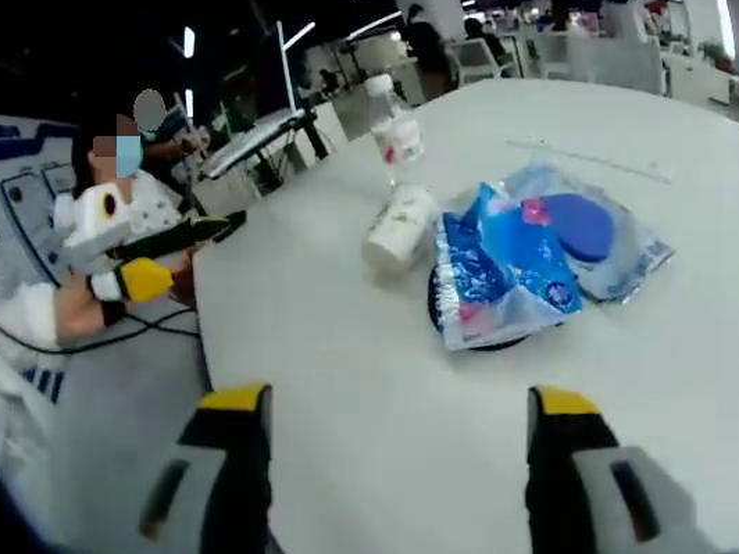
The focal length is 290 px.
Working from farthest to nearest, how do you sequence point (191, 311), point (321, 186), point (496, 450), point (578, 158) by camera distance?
point (321, 186) → point (191, 311) → point (578, 158) → point (496, 450)

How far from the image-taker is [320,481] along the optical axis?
176 mm

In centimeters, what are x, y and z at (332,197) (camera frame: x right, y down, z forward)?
(-6.7, -14.1, 50.7)

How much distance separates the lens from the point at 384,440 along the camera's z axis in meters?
0.19

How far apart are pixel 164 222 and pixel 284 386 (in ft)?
2.30

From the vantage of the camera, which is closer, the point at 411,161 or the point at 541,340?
the point at 541,340

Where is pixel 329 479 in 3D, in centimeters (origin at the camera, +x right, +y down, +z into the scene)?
(-3.2, 14.9, 17.5)

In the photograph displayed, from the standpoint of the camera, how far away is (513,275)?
0.540 ft

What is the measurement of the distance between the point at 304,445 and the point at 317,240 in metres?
0.28

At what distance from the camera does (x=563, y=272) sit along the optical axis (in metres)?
0.18

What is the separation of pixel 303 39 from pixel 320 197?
5.62m

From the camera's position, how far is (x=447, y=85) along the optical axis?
2860mm

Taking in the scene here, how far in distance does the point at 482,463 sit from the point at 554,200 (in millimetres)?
266

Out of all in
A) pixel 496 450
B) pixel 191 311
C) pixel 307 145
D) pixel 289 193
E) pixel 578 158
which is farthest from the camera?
pixel 307 145

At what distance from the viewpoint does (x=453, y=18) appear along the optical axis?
359.8 cm

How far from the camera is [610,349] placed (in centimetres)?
15.4

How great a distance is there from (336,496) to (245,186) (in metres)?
1.95

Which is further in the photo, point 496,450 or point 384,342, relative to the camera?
point 384,342

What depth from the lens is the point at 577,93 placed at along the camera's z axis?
0.52 metres

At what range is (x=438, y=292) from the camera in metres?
0.23

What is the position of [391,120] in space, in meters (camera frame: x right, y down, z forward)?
(0.023, -0.188, 0.314)

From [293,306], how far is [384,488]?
0.736 ft

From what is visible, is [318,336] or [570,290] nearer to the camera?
[570,290]
